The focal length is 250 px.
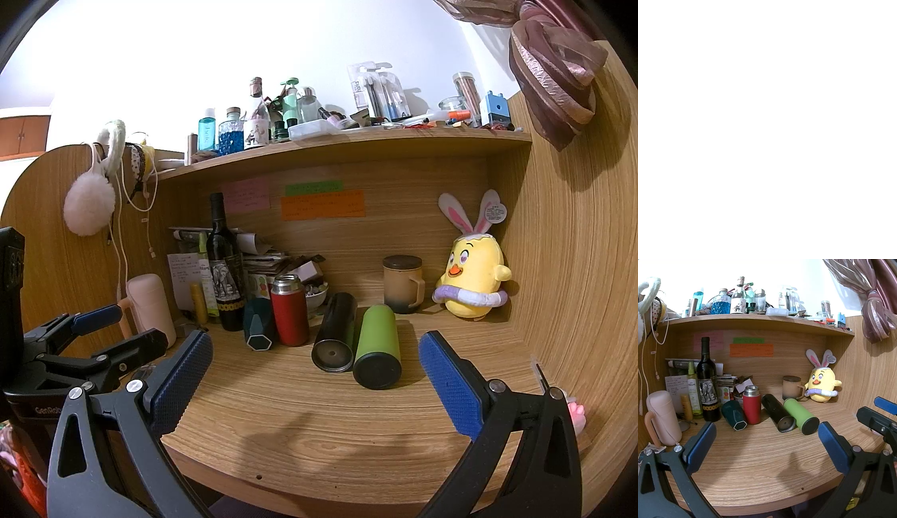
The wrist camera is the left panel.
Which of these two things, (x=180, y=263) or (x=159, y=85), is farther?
(x=159, y=85)

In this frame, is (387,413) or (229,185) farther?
(229,185)

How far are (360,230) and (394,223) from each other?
82 millimetres

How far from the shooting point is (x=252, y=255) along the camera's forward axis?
0.57 meters

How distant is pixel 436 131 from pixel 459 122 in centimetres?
5.1

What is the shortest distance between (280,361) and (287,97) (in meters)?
0.55

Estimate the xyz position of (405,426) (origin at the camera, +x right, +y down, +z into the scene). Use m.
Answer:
(0.108, 0.192, 0.231)

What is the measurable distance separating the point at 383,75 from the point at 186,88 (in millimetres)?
637

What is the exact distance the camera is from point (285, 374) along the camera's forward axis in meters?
0.36

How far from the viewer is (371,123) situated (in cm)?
32.8

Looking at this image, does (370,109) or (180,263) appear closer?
(370,109)

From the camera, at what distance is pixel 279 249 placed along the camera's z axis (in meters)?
0.65

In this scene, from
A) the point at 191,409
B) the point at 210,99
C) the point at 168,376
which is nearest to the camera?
the point at 168,376

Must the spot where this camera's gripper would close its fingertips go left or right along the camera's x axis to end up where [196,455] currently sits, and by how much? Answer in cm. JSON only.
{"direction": "left", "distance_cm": 13.7}

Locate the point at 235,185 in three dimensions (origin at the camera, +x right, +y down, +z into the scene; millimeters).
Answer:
(-217, -218, 633)

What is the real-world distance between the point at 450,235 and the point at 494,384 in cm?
54.6

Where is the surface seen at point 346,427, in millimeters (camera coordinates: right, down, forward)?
(38, 194, 246)

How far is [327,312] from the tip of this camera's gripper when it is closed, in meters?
0.33

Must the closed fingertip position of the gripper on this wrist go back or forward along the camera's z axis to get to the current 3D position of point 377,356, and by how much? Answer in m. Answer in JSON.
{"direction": "forward", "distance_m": 0.164}

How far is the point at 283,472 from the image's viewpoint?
186 mm

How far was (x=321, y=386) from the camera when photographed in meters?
0.33

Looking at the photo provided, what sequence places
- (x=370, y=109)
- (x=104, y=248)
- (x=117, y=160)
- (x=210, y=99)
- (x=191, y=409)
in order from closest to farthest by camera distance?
(x=191, y=409), (x=117, y=160), (x=104, y=248), (x=370, y=109), (x=210, y=99)

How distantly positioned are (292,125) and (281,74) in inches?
10.48

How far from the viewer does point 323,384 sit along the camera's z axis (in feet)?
1.09

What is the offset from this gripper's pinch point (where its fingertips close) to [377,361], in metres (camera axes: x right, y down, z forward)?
(0.080, 0.089, 0.165)

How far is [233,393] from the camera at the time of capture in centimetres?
31.5

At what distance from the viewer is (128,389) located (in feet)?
0.20
